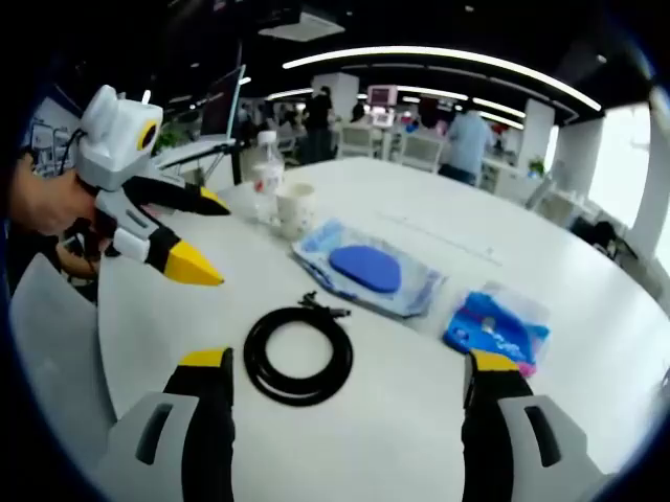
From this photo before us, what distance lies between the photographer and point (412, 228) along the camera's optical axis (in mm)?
437

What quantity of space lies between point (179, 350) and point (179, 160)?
507mm

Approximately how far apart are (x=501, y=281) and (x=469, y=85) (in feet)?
19.571

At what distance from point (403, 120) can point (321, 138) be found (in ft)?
6.575

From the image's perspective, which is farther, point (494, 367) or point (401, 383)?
point (401, 383)

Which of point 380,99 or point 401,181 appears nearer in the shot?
point 401,181

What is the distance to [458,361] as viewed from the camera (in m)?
0.197

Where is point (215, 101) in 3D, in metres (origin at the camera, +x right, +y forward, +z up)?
(-0.461, 0.546, 0.543)

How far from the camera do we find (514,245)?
42.0 cm

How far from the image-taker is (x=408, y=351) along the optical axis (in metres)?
0.210

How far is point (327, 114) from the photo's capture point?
308.4cm

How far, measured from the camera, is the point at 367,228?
0.423 meters

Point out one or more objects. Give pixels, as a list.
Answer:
- coiled cable (297, 354)

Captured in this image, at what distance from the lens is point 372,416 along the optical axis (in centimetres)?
15.2

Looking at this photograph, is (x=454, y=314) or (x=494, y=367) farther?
(x=454, y=314)

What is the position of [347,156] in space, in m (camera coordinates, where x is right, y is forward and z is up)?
(0.028, 2.907, 1.381)

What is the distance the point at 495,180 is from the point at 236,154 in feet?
10.105

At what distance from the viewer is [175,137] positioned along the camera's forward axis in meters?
2.096
